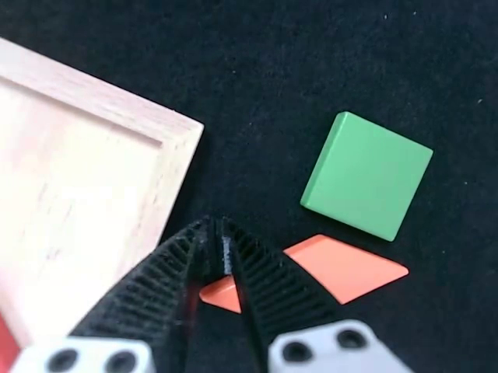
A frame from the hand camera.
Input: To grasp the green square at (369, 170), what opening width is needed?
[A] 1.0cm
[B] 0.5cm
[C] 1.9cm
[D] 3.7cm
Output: D
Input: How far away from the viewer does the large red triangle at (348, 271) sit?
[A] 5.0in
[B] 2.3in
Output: A
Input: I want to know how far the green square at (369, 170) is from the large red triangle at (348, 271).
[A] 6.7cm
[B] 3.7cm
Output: B
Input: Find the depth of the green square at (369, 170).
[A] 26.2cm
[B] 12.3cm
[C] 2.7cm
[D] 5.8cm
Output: B
